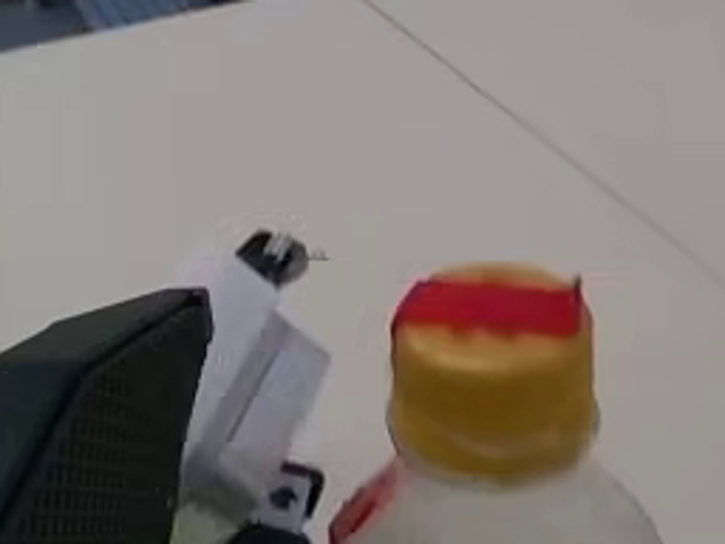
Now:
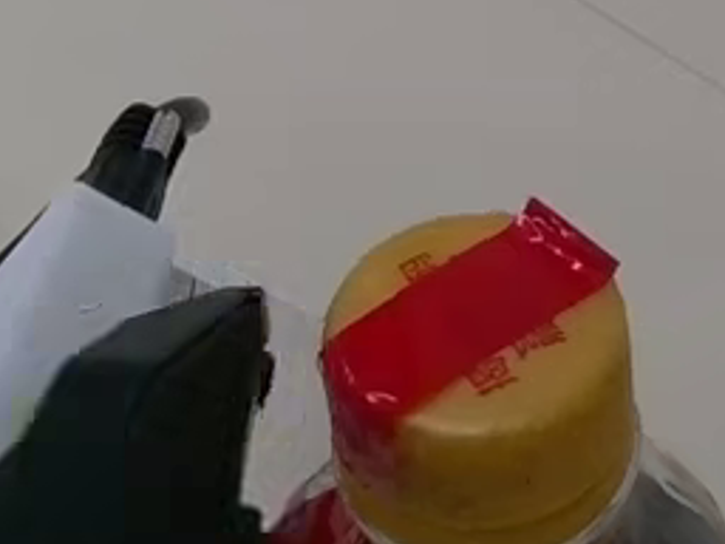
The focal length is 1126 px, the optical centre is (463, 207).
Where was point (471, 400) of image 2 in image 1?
moved
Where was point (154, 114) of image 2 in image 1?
moved
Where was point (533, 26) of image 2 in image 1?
[671, 302]
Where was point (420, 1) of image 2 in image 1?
[572, 266]
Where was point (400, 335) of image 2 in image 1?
moved
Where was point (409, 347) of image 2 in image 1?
moved
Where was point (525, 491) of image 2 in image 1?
moved
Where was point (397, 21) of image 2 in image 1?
hidden
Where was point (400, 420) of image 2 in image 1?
moved
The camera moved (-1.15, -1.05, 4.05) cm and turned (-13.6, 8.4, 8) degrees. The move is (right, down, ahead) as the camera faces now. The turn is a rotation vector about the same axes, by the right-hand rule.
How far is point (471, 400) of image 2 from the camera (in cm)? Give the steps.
Match in image 1: it moved, so can't triangulate
Depth by eye ≈ 8.7 cm
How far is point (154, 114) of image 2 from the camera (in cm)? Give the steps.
Match in image 1: it moved, so can't triangulate
Depth by eye ≈ 16.6 cm
